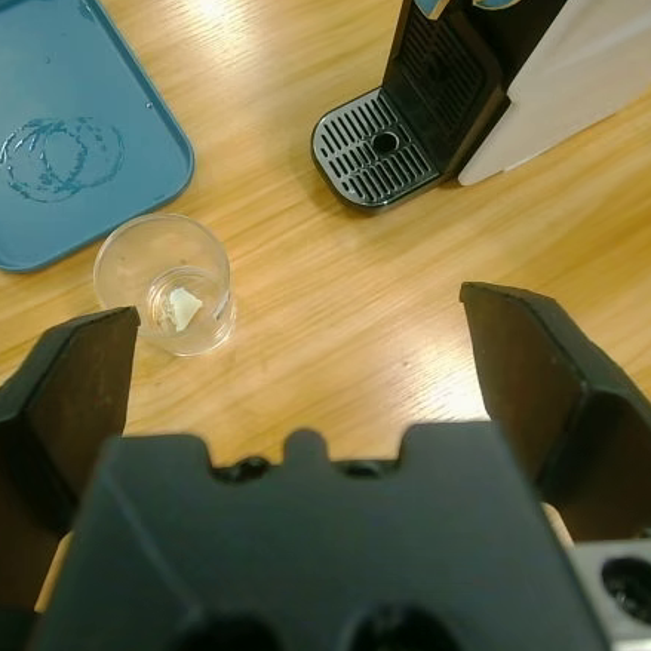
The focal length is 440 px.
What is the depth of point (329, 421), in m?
0.311
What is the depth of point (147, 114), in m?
0.343
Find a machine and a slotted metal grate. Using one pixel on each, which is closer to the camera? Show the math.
Machine: at (515, 52), depth ≈ 21.9 cm
Slotted metal grate: at (367, 150), depth ≈ 32.5 cm
Comparison: 21.9 < 32.5
Closer to the camera: machine
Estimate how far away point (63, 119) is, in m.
0.339
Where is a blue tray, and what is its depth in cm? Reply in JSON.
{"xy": [51, 138], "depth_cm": 33.5}
